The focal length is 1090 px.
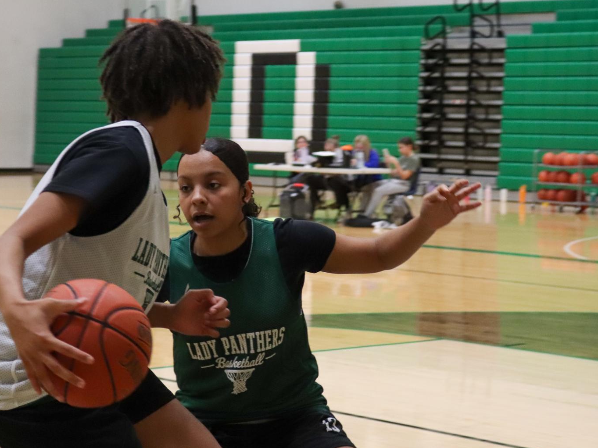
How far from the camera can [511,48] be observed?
18.7 metres

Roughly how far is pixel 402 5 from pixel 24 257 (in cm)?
1988

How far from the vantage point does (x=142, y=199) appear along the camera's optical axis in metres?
2.19

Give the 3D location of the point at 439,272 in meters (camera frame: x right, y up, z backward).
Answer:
(1.30, -0.44, -10.13)

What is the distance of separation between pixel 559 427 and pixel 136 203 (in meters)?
3.17

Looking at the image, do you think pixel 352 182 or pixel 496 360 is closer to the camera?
pixel 496 360

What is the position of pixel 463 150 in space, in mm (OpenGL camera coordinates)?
(3013, 1345, -19976)

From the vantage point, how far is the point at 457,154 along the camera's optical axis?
20.1 meters

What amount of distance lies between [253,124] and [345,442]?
743 inches

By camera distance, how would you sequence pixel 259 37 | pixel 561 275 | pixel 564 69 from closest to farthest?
pixel 561 275 < pixel 564 69 < pixel 259 37

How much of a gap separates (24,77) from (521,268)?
679 inches

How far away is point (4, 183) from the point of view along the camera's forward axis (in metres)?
21.2

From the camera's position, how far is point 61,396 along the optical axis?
2.04m

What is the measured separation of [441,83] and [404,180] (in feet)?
18.1

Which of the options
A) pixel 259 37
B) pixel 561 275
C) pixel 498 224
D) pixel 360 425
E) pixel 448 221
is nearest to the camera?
pixel 448 221

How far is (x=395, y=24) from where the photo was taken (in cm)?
2073

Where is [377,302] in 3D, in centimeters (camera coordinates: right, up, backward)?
(61, -61, -844)

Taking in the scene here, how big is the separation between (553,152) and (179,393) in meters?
15.6

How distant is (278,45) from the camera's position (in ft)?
69.1

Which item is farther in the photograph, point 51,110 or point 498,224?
point 51,110

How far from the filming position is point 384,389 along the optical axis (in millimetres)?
5461

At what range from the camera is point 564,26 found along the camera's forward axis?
59.8 feet

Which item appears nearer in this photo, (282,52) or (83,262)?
(83,262)
